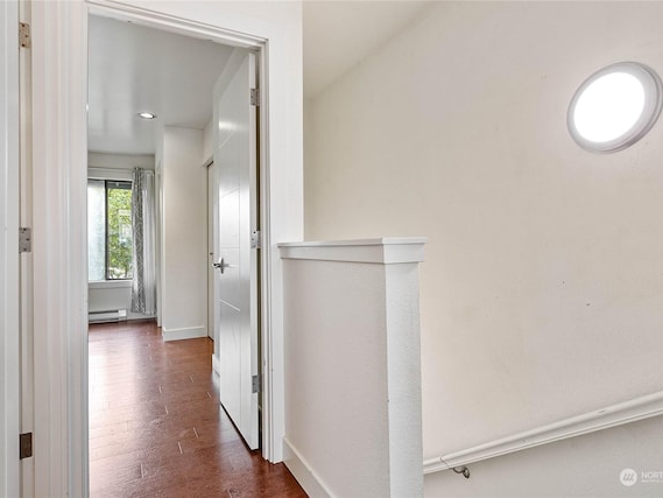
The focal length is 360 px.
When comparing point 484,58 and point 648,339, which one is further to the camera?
point 484,58

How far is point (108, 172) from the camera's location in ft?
18.4

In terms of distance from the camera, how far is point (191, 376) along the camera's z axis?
10.4ft

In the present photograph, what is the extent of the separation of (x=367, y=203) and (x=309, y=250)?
147cm

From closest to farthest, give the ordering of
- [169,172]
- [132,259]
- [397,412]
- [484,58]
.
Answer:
[397,412], [484,58], [169,172], [132,259]

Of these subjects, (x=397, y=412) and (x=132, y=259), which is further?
(x=132, y=259)

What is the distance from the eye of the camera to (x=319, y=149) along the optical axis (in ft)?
12.3

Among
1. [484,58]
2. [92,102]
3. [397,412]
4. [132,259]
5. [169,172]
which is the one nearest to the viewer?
[397,412]

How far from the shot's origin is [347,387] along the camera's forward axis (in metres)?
1.37

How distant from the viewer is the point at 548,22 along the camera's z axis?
1.63 meters

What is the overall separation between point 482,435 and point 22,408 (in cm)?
205

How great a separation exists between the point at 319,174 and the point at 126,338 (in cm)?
315

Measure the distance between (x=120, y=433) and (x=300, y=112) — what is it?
2.13 m

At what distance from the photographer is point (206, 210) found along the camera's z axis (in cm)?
465

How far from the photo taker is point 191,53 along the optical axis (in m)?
2.72

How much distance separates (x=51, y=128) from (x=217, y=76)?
2.03m

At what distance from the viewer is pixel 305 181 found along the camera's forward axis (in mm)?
3968

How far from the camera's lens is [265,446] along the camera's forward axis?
189 cm

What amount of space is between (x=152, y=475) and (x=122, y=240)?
4.90 m

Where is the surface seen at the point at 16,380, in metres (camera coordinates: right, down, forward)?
(-1.11, 0.46, 1.29)

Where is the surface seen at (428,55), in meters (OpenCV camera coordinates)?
(0.61, -1.22, 2.31)

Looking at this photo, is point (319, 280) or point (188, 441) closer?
point (319, 280)

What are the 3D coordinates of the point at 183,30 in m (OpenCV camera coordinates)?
(-0.70, -1.03, 1.73)
